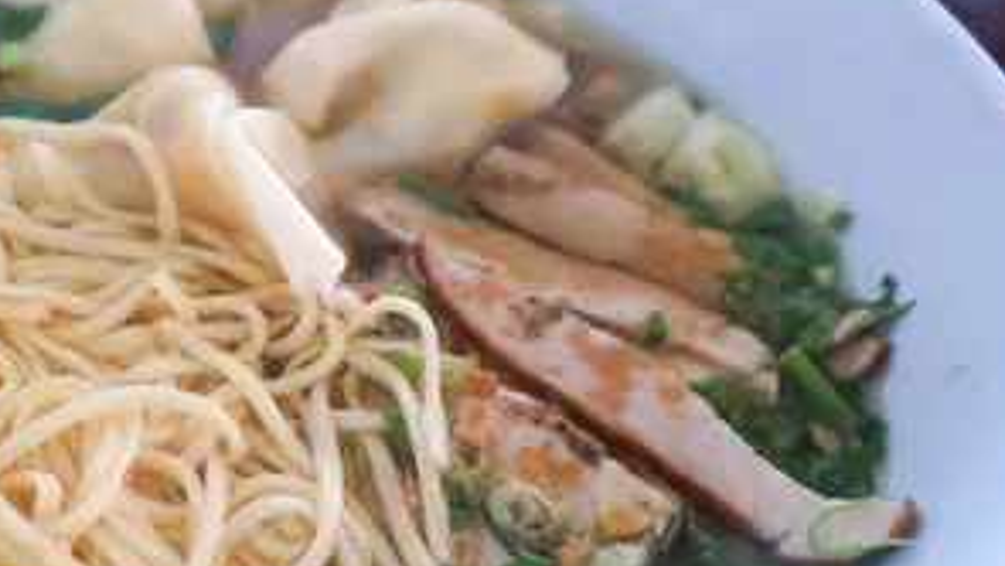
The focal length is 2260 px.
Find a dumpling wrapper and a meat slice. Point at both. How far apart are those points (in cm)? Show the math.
Dumpling wrapper: at (410, 83), depth ≈ 29.4 cm
Meat slice: at (655, 414), depth ≈ 26.7 cm
Gap across the image ≈ 5.1 cm
Depth gap = 29.4 - 26.7 = 2.7 cm
Straight-line distance = sqrt(gap across the image^2 + depth gap^2) = sqrt(5.1^2 + 2.7^2) = 5.8 cm
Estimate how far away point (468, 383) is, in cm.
26.9
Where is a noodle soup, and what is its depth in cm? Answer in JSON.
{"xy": [233, 410], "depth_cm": 26.7}
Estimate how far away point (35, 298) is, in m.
0.272
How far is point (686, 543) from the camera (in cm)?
26.2
